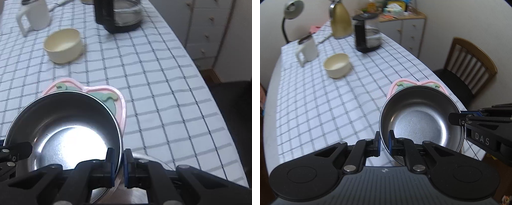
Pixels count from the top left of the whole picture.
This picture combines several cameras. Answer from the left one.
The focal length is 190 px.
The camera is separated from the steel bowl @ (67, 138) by 171 mm.
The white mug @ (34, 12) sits 552 mm from the camera.
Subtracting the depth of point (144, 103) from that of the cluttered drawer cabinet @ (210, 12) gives 530 mm.
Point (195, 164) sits 318 mm from the camera.
